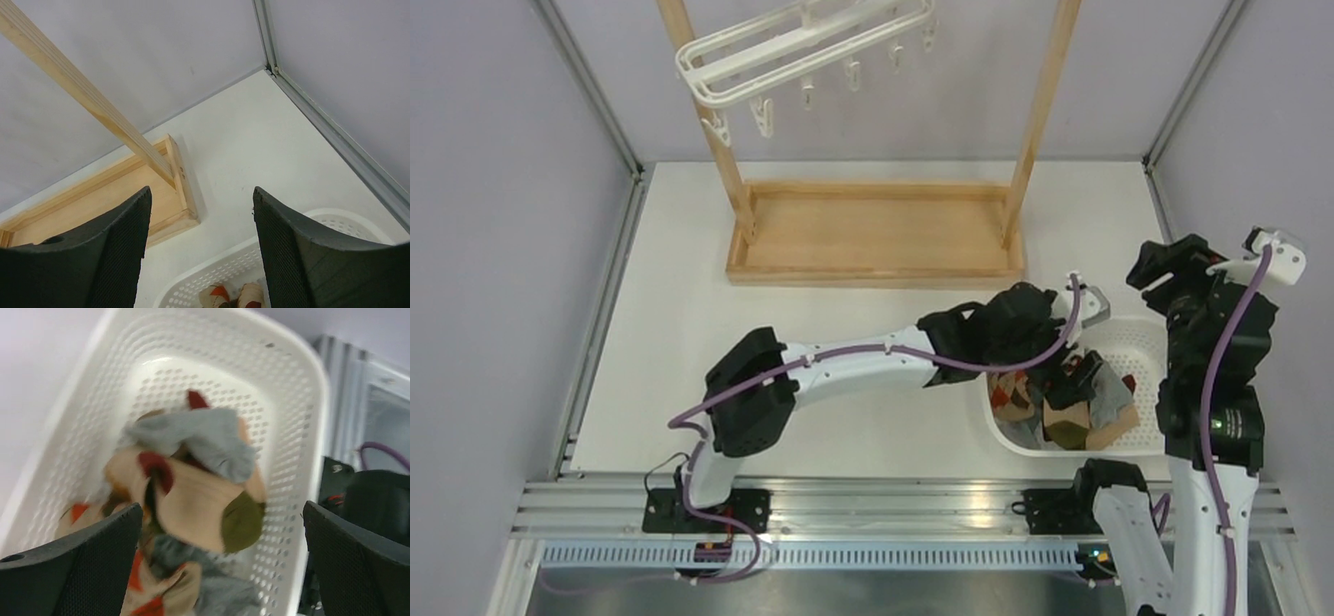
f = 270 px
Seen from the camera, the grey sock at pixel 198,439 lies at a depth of 0.259 meters.
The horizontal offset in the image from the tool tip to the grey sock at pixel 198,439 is 0.022 meters left.
